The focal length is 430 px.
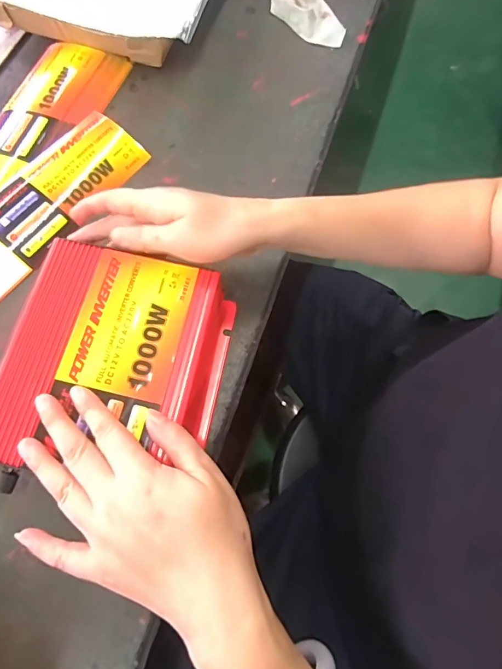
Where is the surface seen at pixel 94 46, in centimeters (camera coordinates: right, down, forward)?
(-17.9, -32.9, 44.2)

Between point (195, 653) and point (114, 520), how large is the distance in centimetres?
8.5

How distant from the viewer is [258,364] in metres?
0.97

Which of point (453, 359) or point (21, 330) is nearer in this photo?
point (453, 359)

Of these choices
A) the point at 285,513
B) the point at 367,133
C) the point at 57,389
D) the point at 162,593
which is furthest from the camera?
the point at 367,133

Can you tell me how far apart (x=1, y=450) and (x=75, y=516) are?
7.3cm

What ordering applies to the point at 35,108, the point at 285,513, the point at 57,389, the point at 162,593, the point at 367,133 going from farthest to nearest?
the point at 367,133 > the point at 285,513 > the point at 35,108 > the point at 57,389 > the point at 162,593

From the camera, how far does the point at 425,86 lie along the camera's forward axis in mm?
1316

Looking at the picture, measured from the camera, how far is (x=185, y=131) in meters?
0.45

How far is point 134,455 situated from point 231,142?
1.095 ft

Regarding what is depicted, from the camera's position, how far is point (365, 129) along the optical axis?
4.160 ft

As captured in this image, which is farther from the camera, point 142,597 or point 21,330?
point 21,330

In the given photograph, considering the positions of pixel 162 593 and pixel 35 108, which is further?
pixel 35 108

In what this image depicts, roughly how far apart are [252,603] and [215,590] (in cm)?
2.2

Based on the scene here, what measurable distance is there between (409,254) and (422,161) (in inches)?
43.66

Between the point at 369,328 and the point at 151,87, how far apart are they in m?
0.37

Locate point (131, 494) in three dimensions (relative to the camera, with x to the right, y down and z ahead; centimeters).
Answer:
(-7.3, 9.3, 27.5)

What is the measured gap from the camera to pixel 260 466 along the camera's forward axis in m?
1.07

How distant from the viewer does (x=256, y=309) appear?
1.329ft

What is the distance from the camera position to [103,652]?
339 mm

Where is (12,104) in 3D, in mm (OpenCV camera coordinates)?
(-261, -252, 428)

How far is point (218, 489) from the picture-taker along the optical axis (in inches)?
11.22

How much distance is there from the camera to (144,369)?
0.32 m
